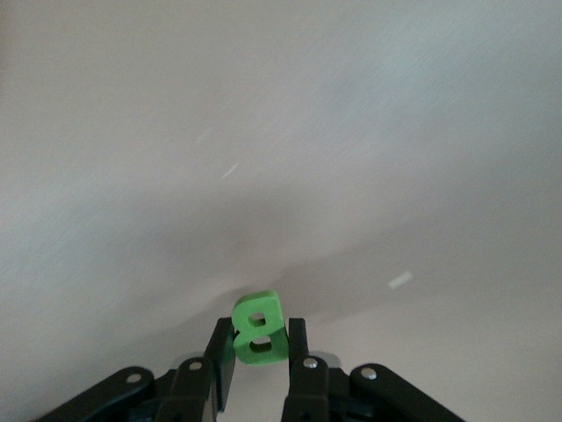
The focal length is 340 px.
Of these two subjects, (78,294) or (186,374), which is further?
(78,294)

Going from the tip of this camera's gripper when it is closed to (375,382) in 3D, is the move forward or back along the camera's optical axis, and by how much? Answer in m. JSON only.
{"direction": "back", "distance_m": 0.061}

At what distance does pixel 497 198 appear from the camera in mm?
181

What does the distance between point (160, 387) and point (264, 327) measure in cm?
5.0

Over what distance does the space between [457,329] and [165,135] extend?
0.189m

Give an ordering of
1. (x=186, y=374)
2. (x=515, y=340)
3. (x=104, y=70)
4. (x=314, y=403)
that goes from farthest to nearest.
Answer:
(x=515, y=340) → (x=104, y=70) → (x=186, y=374) → (x=314, y=403)

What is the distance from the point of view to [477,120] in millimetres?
175

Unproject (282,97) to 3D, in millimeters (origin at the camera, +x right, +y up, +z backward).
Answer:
(0, 58, -170)

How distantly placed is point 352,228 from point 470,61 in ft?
0.338

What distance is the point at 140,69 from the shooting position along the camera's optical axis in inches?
6.52

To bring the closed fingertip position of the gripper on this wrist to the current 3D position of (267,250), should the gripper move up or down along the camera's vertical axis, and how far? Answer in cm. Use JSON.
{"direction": "up", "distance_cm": 4.0}

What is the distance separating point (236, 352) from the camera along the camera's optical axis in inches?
5.84

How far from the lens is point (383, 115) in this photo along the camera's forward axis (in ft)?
0.566

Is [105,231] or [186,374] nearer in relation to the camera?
[186,374]

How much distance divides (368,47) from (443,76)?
4.1 centimetres

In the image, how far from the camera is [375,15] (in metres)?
0.166

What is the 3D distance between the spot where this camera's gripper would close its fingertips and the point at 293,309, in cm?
2.7

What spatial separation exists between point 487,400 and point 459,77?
0.182 meters

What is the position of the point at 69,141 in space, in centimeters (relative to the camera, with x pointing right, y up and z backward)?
(-10.7, 3.5, -16.8)

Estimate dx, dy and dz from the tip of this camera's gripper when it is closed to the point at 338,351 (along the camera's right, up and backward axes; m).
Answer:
(0.042, -0.017, -0.024)

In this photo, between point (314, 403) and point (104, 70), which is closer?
point (314, 403)

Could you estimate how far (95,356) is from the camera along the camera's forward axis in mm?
184

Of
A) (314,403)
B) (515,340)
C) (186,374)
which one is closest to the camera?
(314,403)

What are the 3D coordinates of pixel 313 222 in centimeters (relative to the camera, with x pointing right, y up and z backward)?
(1.6, -0.5, -17.8)

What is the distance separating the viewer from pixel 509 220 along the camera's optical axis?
182 mm

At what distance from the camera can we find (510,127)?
0.577 ft

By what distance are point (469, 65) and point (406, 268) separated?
4.30 inches
